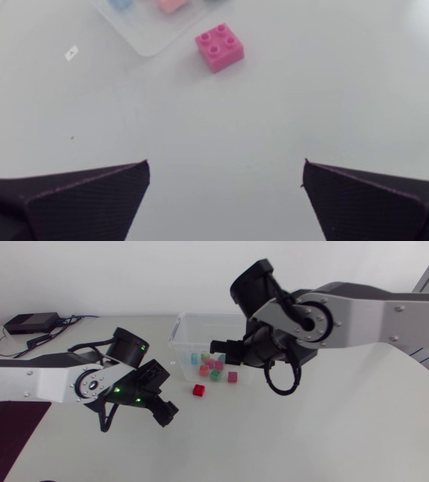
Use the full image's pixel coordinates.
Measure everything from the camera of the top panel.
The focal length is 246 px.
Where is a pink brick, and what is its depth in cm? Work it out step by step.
Pixel: (219, 47)
Edges: (201, 57), (237, 37)
Size in pixels = sqrt((237 - 201)^2 + (57 - 37)^2) = 41 px
True size ≈ 3.4 cm
Distance = focal length * true size / size in pixels = 246 * 3.4 / 41 = 20.4 cm
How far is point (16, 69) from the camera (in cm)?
25.8
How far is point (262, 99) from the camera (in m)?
0.203
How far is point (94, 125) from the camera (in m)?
0.210
